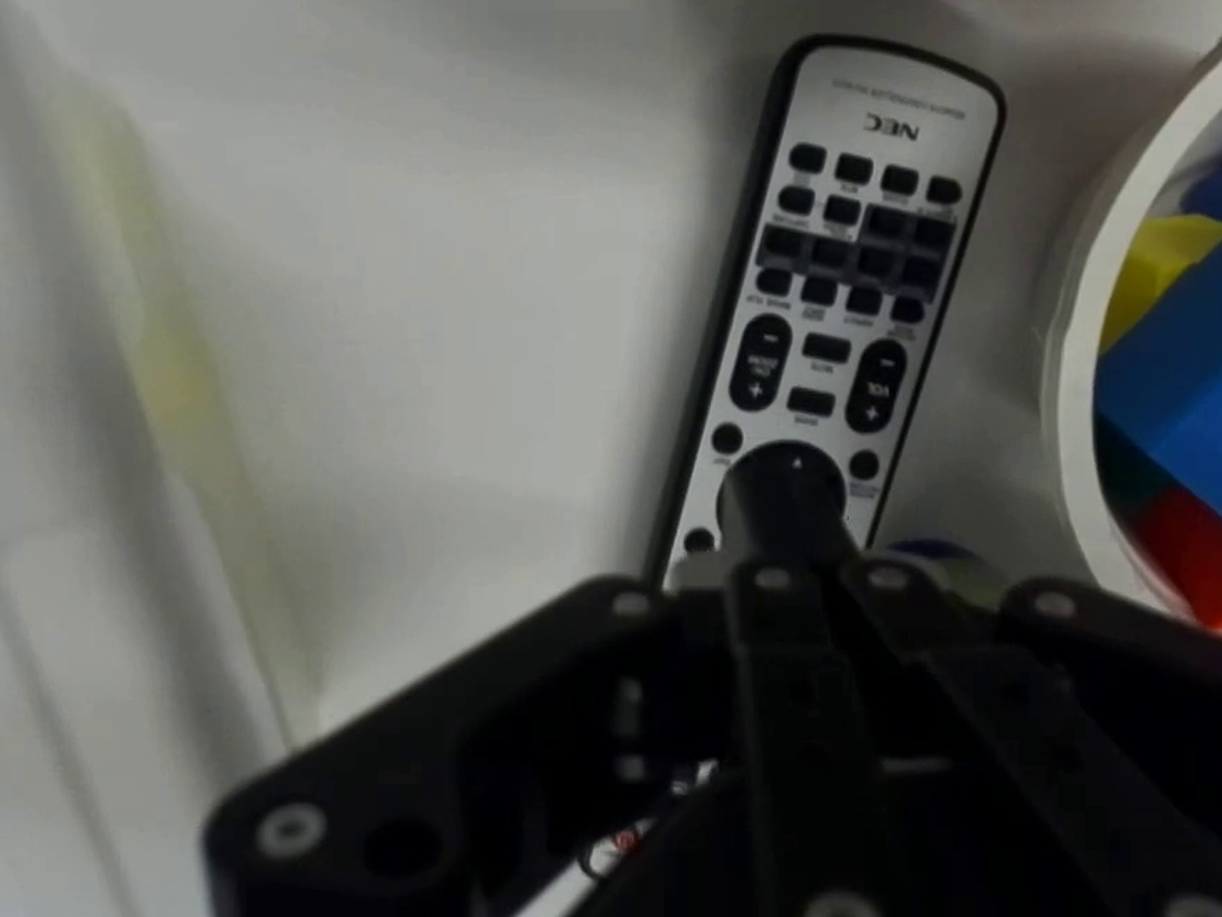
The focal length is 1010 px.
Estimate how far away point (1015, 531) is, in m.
0.266
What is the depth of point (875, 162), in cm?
21.3
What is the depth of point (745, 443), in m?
0.229
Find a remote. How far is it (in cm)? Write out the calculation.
Position in the image: (886, 116)
Edges: (719, 297), (930, 354)
Span in pixels = √((930 − 719)² + (354 − 297)²) = 219 px
Physical span ≈ 5.0 cm
Depth = focal length × physical span ÷ span in pixels = 1010 × 5.0 ÷ 219 = 23.1 cm
